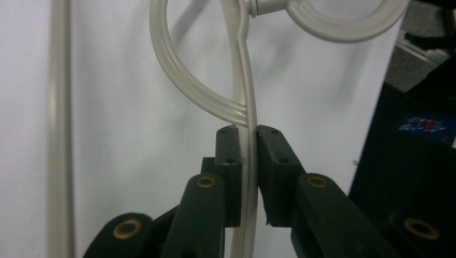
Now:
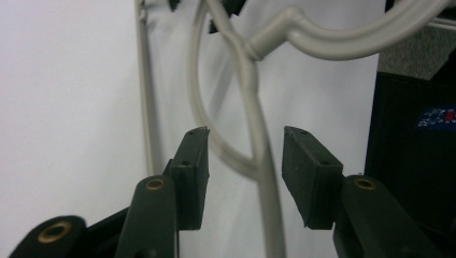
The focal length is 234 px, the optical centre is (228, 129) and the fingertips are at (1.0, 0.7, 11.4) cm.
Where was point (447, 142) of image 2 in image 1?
[423, 148]
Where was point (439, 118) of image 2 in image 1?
[419, 126]
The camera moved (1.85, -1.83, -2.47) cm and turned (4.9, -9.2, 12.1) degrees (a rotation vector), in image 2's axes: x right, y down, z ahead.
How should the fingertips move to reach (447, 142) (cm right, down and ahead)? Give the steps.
Same point in image 1: (423, 148)
Lens distortion: small
Corrected for the turn = (423, 148) rotated by (-4.9, 9.2, -12.1) degrees = (500, 120)
Shift in x = 500 − 447 = 53 px
Pixels from centre = 500 − 228 = 272 px
Depth = (focal length × move right − pixels from centre × move ahead) ÷ shift = (234 × 1.85 − 272 × (-2.47)) ÷ 53 = (432.9 − (-671.84)) ÷ 53 = 1104.74 ÷ 53 = 20.8 cm
Right of the camera ≈ 19.7 cm
Down from the camera ≈ 1.2 cm
Offset = (right, down, depth) − fingertips = (19.7, 1.2, 20.8) − (1.0, 0.7, 11.4) = (18.7, 0.5, 9.4) cm
Is that point where the fingertips would close? no
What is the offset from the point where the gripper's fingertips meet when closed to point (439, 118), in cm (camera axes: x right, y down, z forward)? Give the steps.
Same point in image 1: (419, 126)
Lens distortion: small
Corrected for the turn = (419, 126) rotated by (-4.9, 9.2, -12.1) degrees = (486, 96)
Shift in x = 486 − 439 = 47 px
Pixels from centre = 486 − 228 = 258 px
Depth = (focal length × move right − pixels from centre × move ahead) ÷ shift = (234 × 1.85 − 258 × (-2.47)) ÷ 47 = (432.9 − (-637.26)) ÷ 47 = 1070.16 ÷ 47 = 22.8 cm
Right of the camera ≈ 20.8 cm
Down from the camera ≈ -1.0 cm
Offset = (right, down, depth) − fingertips = (20.8, -1.0, 22.8) − (1.0, 0.7, 11.4) = (19.8, -1.7, 11.4) cm
Is that point where the fingertips would close? no
